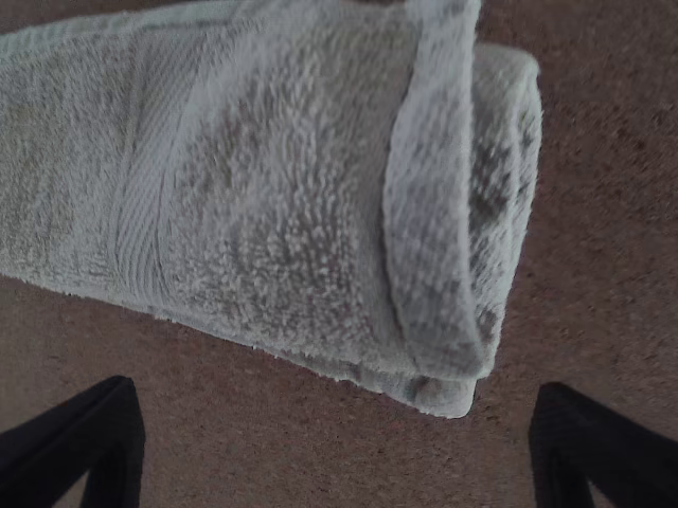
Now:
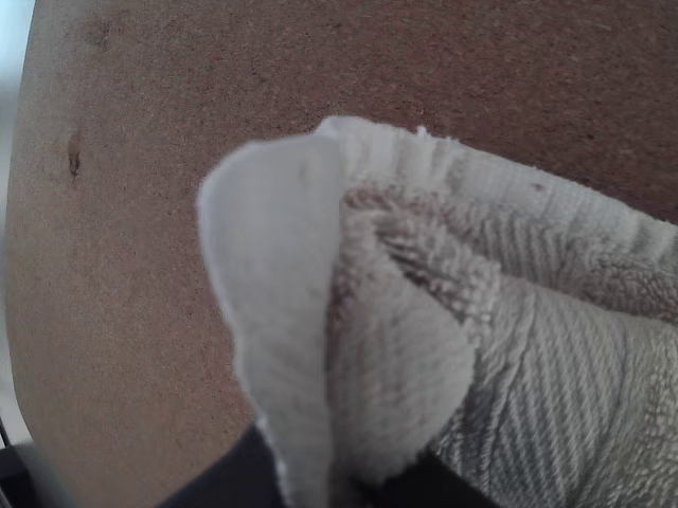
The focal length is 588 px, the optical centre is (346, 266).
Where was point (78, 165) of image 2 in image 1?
out of view
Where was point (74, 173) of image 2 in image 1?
out of view
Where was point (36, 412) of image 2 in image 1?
out of view
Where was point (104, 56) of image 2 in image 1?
out of view
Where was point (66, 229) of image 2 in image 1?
out of view
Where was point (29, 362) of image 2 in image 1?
out of view
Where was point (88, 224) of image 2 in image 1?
out of view
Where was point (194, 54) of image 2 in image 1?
out of view
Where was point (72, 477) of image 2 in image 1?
out of view
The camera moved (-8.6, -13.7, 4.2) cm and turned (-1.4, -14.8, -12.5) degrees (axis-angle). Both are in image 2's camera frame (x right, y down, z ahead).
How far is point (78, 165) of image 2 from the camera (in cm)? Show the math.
Same point in image 1: out of view, so can't triangulate
Estimated depth ≈ 26.8 cm
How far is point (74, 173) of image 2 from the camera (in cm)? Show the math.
Same point in image 1: out of view, so can't triangulate
Estimated depth ≈ 27.1 cm
